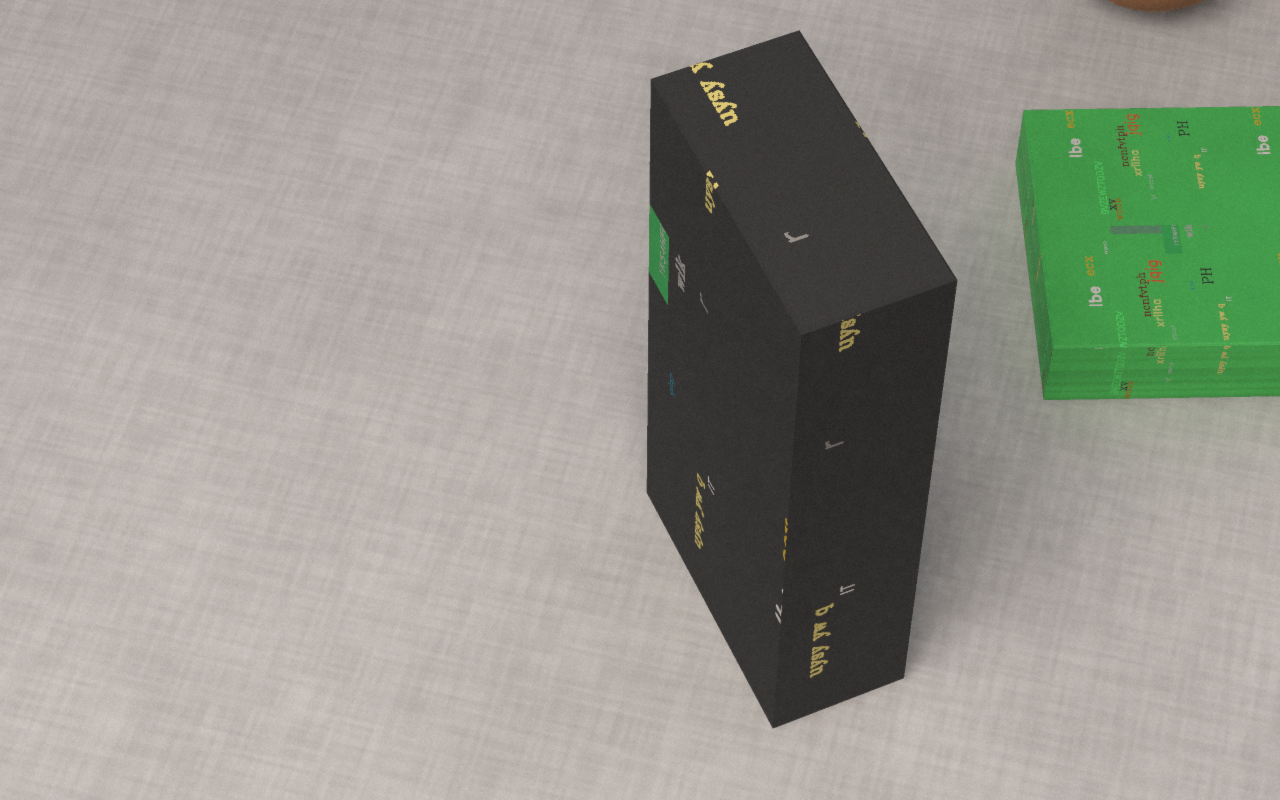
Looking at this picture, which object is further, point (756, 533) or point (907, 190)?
point (907, 190)

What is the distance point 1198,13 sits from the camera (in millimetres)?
1014

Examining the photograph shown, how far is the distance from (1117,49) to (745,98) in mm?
277

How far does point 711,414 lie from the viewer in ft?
2.668

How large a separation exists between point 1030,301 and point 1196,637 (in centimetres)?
12.1

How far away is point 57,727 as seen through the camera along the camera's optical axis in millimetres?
861

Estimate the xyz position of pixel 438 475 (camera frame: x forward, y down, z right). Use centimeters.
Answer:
(90.9, 2.1, -5.7)

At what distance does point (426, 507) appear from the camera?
2.962 feet

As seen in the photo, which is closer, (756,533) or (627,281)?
(756,533)

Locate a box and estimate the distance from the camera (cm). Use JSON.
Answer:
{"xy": [790, 372], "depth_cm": 73.8}

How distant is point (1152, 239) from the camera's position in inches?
36.50

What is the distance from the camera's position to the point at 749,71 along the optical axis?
765mm

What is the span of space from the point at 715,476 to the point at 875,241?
0.115 m

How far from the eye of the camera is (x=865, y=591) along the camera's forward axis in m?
0.824

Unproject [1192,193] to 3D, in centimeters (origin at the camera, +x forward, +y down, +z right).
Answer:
(93.7, -6.0, 16.0)

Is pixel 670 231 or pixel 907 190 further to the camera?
pixel 907 190

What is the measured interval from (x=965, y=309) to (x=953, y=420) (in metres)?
0.040

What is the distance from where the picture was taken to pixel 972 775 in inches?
33.59
